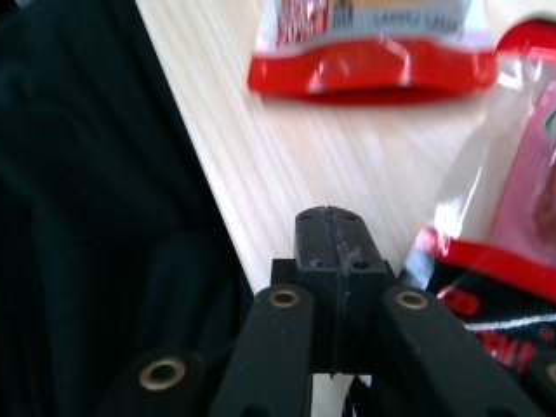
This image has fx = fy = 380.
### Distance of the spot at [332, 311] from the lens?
About 8 centimetres from the camera.

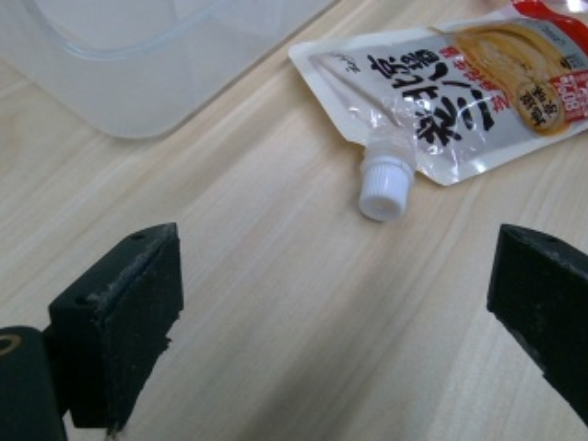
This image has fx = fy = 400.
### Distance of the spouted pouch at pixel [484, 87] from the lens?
About 18 centimetres from the camera.

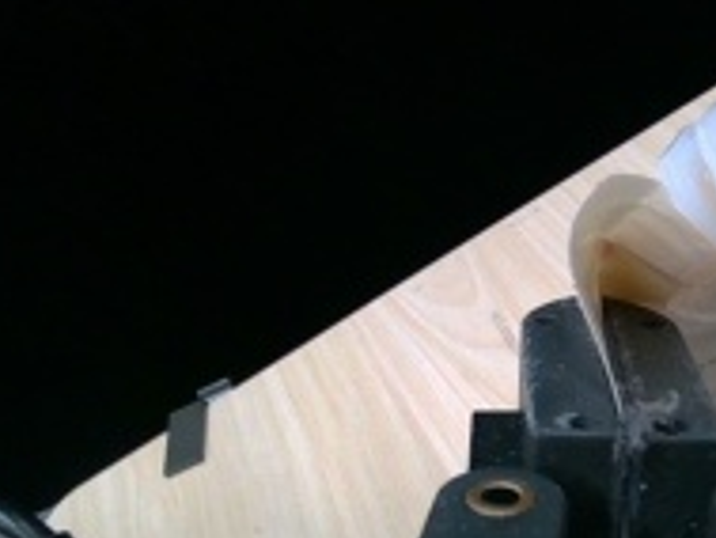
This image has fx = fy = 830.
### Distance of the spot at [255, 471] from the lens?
About 40 centimetres from the camera.

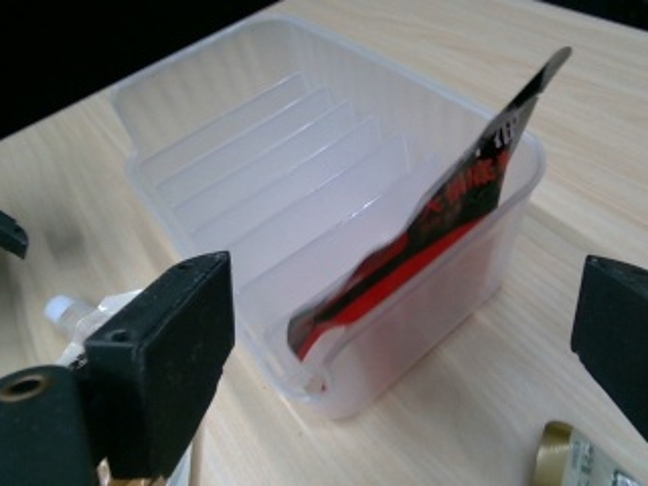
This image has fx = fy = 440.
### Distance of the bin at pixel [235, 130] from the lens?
About 29 centimetres from the camera.

